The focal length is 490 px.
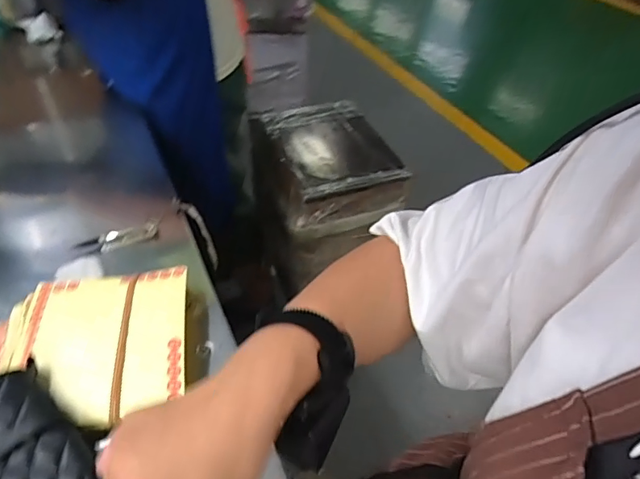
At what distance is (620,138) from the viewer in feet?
0.81

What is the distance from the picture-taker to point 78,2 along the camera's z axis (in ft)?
2.36

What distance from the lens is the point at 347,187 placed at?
101.0cm

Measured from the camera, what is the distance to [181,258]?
0.91 m

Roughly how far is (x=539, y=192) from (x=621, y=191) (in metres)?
0.05

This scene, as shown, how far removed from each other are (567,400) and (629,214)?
9.1 centimetres

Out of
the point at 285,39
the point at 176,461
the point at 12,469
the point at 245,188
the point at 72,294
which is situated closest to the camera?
the point at 176,461

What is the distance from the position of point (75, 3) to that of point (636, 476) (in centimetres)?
84.5

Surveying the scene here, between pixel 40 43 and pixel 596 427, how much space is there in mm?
1180

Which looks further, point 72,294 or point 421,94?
point 421,94

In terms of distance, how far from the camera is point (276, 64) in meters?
1.83

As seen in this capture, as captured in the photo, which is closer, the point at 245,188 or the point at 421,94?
the point at 245,188

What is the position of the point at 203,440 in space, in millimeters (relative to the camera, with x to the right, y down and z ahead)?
(-59, 103, 237)

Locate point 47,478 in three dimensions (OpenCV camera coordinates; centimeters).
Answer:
(-19.8, 17.4, 32.7)

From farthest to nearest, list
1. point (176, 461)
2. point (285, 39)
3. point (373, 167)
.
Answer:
point (285, 39), point (373, 167), point (176, 461)

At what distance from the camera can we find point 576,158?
0.27 meters

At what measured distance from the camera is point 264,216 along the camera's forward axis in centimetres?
111.6

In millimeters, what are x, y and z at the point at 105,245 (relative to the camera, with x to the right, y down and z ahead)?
(-255, 8, 561)

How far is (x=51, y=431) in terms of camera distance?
34.6cm

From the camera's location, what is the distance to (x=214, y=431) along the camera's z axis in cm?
24.2

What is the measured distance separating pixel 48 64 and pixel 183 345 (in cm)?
97.1

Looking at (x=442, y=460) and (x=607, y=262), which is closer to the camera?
(x=607, y=262)
